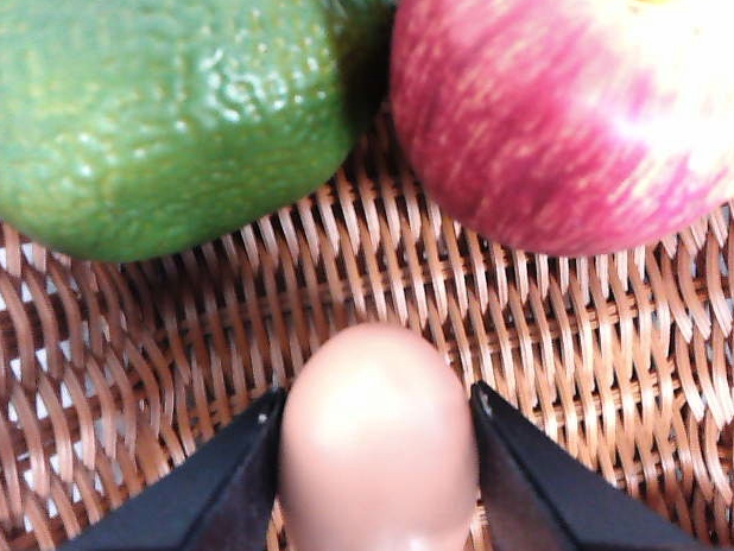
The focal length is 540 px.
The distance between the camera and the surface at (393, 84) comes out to 9.1cm.
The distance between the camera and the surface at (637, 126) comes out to 6.9cm.
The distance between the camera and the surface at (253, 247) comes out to 13.8cm.
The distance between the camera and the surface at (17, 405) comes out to 10.8cm.
